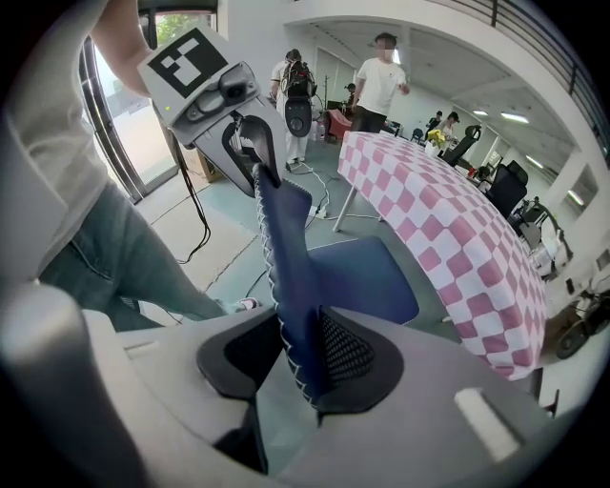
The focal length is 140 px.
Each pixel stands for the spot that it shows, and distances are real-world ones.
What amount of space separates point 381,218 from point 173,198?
2351 millimetres

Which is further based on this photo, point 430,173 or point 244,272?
point 244,272

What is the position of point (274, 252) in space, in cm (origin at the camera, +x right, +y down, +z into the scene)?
(-2.2, 1.0, 10.5)

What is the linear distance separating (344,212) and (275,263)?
1002mm

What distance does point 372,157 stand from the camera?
54.3 centimetres

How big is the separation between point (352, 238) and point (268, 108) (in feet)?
3.634

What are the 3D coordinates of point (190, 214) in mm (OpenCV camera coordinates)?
(-1137, -242, 1200)

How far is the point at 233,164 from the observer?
0.139 m

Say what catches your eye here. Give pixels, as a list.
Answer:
- fabric (286, 247)

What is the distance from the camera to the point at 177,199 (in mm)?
1337

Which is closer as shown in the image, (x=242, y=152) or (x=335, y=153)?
(x=242, y=152)

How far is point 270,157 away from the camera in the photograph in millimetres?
154

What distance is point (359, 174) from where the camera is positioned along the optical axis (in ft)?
2.145

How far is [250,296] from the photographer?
817mm

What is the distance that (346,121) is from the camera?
9.775 feet

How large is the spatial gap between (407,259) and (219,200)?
6.115 ft

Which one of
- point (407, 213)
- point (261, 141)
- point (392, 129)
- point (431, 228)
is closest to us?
point (261, 141)

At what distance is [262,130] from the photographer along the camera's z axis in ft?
0.464
